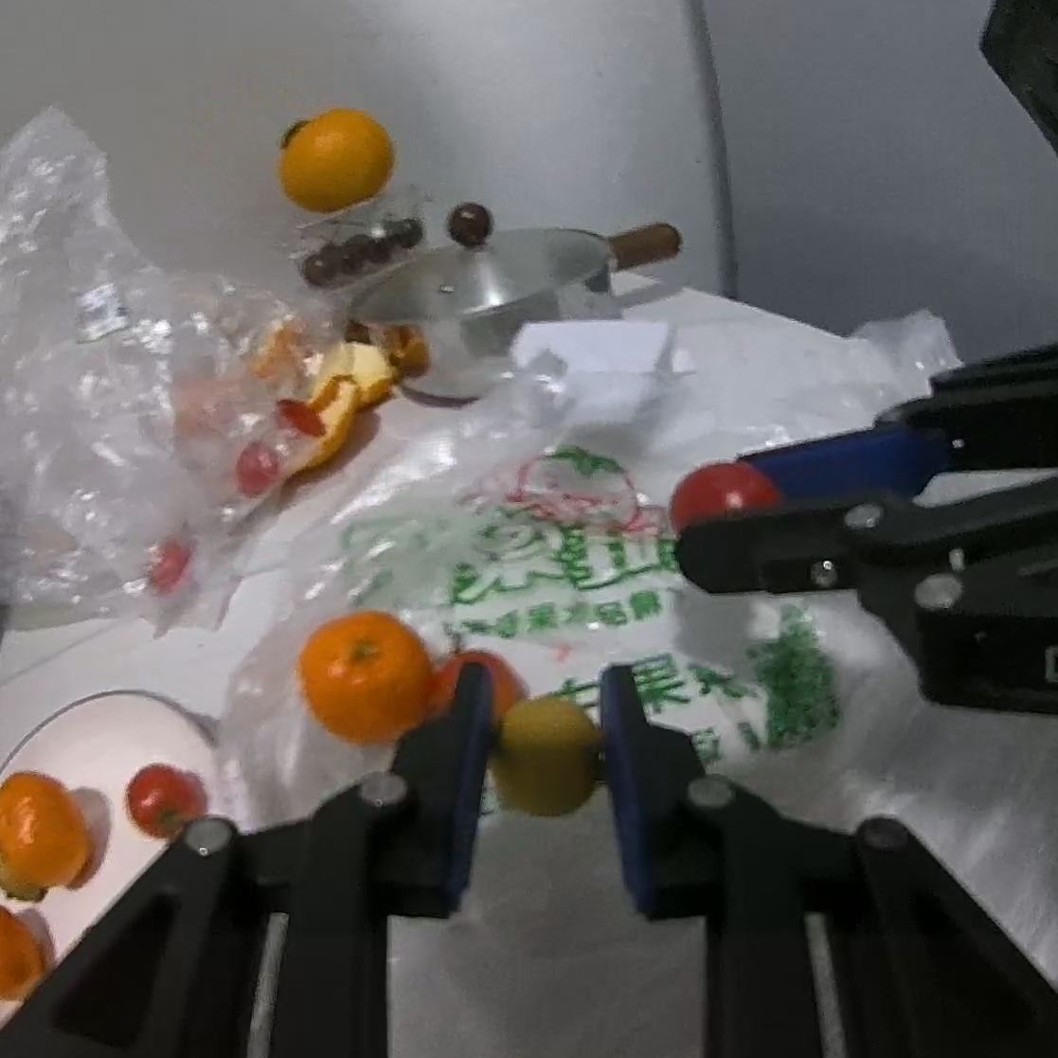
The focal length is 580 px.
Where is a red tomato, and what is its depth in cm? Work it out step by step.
Position in the image: (722, 488)
Edges: (669, 505), (766, 476)
Apparent span = sqrt((766 - 669)^2 + (505 - 476)^2) = 101 px
Actual span: about 2.5 cm
Depth = focal length * actual span / apparent span = 580 * 2.5 / 101 = 14.4 cm
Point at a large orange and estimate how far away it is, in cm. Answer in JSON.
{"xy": [364, 672], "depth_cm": 16.0}
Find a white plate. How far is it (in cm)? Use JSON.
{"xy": [96, 744], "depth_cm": 17.2}
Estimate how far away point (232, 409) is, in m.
0.275
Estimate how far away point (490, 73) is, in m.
0.480
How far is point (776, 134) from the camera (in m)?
0.400
